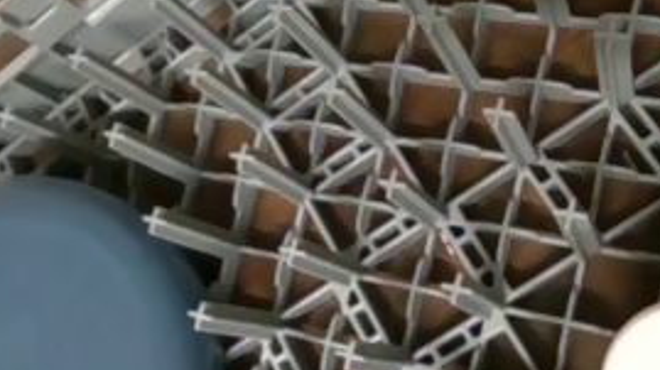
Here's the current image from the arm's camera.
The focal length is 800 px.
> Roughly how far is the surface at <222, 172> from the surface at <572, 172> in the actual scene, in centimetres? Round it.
20
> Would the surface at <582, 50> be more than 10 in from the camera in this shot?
Yes.
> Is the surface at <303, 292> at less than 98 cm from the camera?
Yes.
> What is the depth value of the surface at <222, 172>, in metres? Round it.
0.47
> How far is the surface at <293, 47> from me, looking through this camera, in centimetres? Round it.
47
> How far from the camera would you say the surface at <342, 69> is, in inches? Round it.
17
